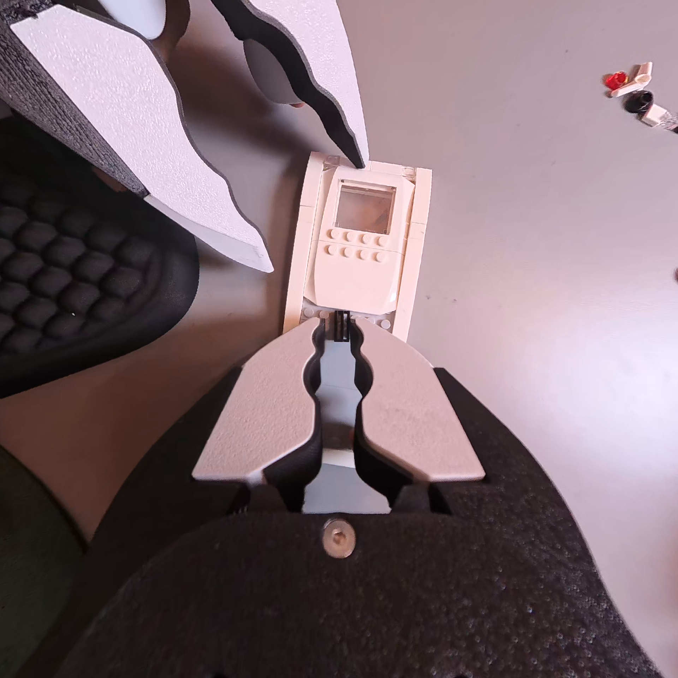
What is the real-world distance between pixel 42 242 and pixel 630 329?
304mm

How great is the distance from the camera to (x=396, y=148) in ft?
0.508

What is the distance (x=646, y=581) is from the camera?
153 millimetres

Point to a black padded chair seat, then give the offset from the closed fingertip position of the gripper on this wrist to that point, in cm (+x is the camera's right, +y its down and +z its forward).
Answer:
[73,275], offset (-12.8, -2.3, -0.6)

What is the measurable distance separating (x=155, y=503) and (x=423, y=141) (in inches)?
7.49

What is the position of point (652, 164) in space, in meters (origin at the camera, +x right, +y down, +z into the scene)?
(0.169, -0.094, 0.153)

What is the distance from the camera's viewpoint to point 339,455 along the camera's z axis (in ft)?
0.505

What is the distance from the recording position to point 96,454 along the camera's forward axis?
0.156m

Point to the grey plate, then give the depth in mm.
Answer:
(335, 374), 155 mm

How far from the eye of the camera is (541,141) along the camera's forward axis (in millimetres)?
154

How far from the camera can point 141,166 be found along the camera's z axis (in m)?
0.091

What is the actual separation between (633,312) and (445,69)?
0.167 metres

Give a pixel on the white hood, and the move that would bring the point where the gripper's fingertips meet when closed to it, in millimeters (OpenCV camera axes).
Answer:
(356, 279), offset (9, -22, 0)

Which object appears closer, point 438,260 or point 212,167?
point 212,167

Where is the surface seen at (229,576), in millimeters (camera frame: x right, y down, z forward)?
(-17, 38, 45)

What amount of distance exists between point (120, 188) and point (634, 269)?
0.250 meters

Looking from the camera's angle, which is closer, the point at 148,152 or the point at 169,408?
the point at 148,152

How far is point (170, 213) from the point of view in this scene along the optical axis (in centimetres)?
10.2

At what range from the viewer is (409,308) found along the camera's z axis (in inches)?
5.72

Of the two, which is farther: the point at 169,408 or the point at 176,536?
the point at 169,408
